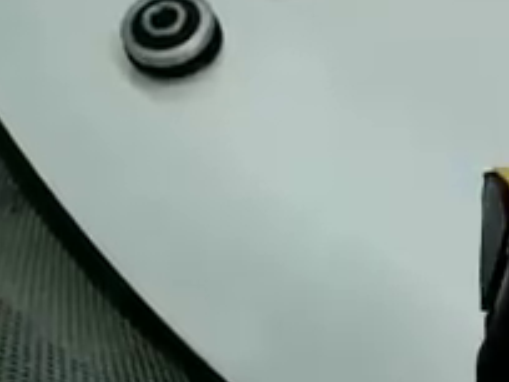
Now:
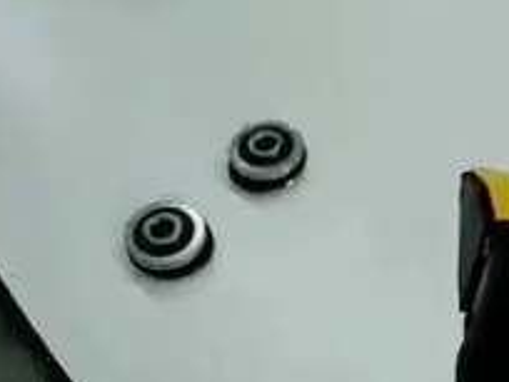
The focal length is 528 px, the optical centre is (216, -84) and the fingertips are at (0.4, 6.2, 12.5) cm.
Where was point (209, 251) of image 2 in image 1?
[216, 44]
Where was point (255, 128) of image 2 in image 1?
out of view
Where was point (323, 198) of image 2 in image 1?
out of view
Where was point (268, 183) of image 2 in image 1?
out of view
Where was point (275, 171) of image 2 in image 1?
out of view
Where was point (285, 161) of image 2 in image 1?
out of view
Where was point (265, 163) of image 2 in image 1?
out of view
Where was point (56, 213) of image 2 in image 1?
[45, 22]
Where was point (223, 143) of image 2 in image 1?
out of view
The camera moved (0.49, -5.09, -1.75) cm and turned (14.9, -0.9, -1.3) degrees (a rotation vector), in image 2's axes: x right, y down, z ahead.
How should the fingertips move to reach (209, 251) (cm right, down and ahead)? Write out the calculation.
Match in image 1: (216, 44)
Lens distortion: too large to triangulate
Depth by eye: about 22.5 cm
Right of the camera: about -0.4 cm
Down from the camera: about 16.7 cm
Offset = (right, down, depth) - fingertips = (-0.4, 16.7, 22.5) - (0.4, 6.2, 12.5) = (-0.8, 10.5, 10.0) cm
Would closing now pinch that exact spot? no
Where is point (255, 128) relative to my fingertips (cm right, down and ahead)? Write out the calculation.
Match in image 1: out of view, so can't triangulate
Depth by eye: about 28.4 cm
Right of the camera: about 2.2 cm
Down from the camera: about 12.1 cm
Offset = (right, down, depth) - fingertips = (2.2, 12.1, 28.4) - (0.4, 6.2, 12.5) = (1.8, 5.9, 15.9) cm
Would closing now pinch that exact spot? no
